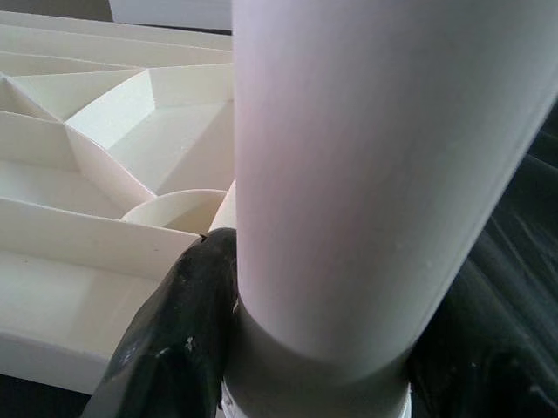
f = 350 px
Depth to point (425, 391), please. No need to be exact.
62 mm
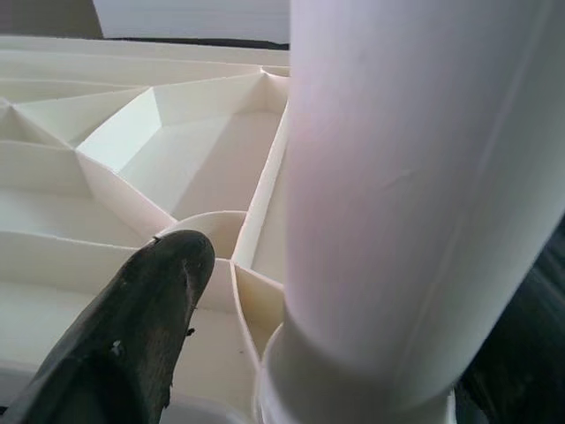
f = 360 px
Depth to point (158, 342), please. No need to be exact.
65 mm
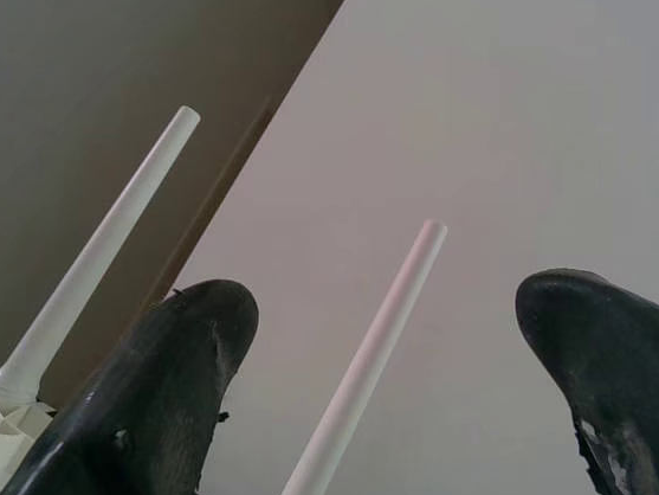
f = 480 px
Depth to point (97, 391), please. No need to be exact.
62 mm
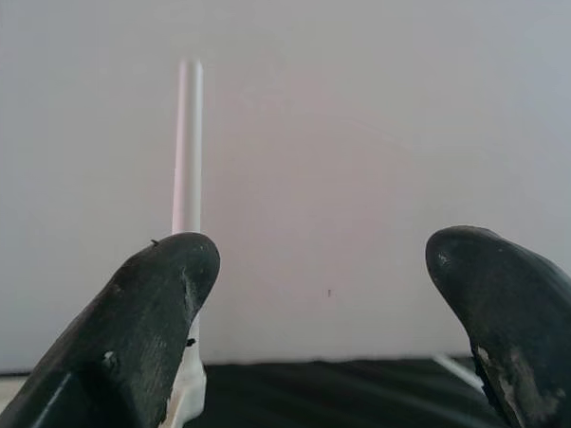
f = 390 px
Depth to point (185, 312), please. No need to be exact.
80 mm
